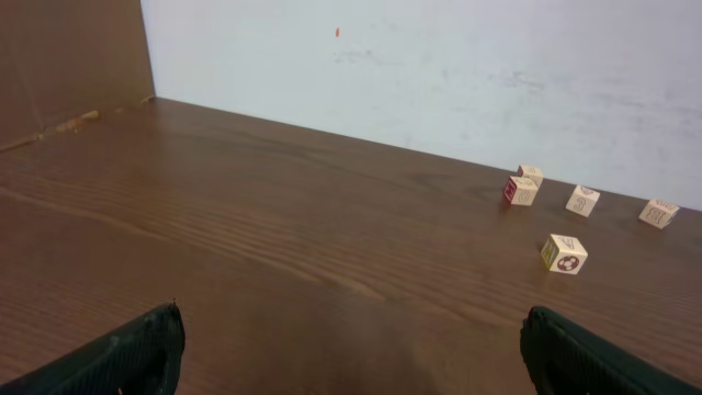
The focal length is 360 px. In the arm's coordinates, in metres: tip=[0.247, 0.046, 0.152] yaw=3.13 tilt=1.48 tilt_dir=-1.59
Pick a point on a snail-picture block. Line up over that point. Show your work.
Snail-picture block: pixel (564, 254)
Spot straight below the gripper: below the picture
Offset right in the picture ≈ 0.240 m
Offset up in the picture ≈ 0.225 m
Picture right, in the arm's axes = (cos(yaw), sin(yaw)) = (cos(3.13), sin(3.13)) = (-1.000, 0.012)
Picture up, in the arm's axes = (-sin(yaw), cos(yaw)) = (-0.012, -1.000)
Move = offset right × picture right + offset up × picture up = 0.240 × (-1.000, 0.012) + 0.225 × (-0.012, -1.000) = (-0.243, -0.222) m
Target = tip + move = (0.247, 0.046) + (-0.243, -0.222) = (0.004, -0.176) m
Distance to move = √((-0.243)² + (-0.222)²) = 0.329 m
Lined up to begin with (within 0.02 m)? 0.329 ≥ 0.02, so no
